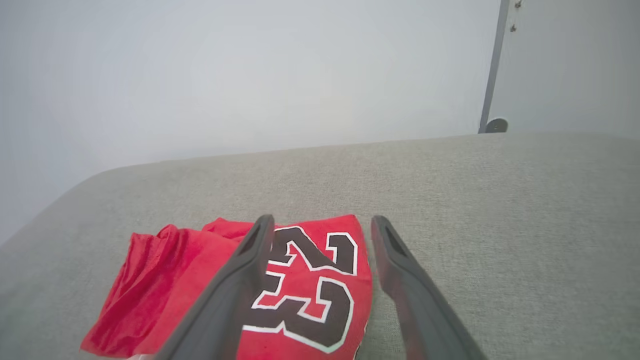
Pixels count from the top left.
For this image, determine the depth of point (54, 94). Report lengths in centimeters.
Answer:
65.6 cm
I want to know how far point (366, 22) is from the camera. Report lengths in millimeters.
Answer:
452 mm
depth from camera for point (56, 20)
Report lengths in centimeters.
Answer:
53.3 cm
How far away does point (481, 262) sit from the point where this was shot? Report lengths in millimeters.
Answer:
206 mm
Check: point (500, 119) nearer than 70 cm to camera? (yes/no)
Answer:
yes
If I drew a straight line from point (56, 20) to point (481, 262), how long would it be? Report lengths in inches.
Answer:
36.3 in
